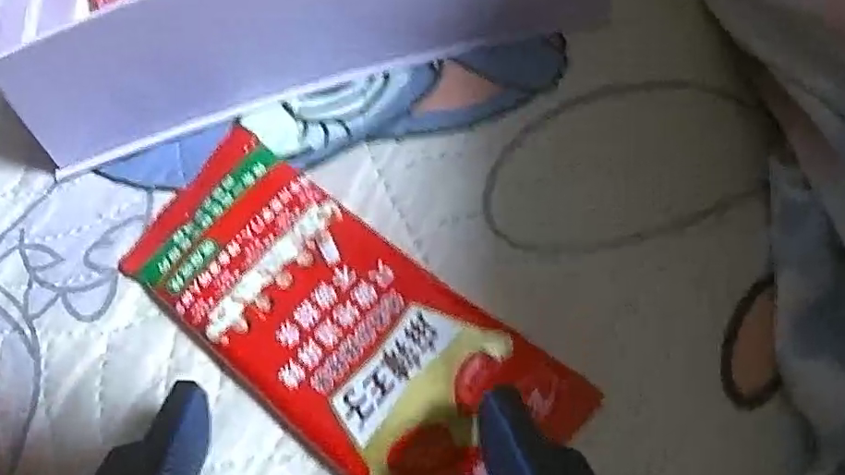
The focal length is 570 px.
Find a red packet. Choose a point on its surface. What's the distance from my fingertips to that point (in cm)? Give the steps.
Where the fingertips would meet: at (346, 400), depth ≈ 12.9 cm
Red packet: at (345, 334), depth ≈ 14.4 cm
Ahead = object depth − fingertip depth = 14.4 − 12.9 = 1.5 cm
Right of the fingertips ≈ 0.0 cm
Down from the fingertips ≈ -1.4 cm
Total distance = √(ahead² + right² + down²) = √(1.5² + 0.0² + (-1.4)²) = 2.1 cm
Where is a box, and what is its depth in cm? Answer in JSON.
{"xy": [310, 46], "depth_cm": 17.8}
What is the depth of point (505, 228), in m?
0.161
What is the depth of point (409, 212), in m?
0.165
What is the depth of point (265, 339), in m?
0.146
